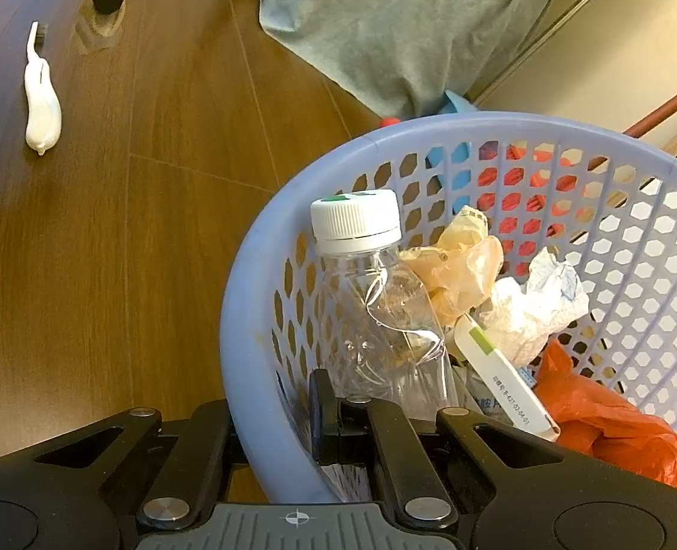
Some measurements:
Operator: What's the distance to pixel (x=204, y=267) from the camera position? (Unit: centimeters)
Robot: About 33.6 centimeters from the camera.
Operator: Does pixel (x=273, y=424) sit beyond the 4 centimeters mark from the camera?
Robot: Yes
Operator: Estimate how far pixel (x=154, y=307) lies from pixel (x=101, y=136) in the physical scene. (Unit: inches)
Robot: Approximately 6.7 inches.
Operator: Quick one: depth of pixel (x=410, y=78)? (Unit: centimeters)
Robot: Approximately 72.0 centimeters.
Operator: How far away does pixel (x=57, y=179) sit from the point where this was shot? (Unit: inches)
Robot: 11.2 inches from the camera.
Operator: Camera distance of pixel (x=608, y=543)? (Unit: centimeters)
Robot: Depth: 4.6 centimeters.
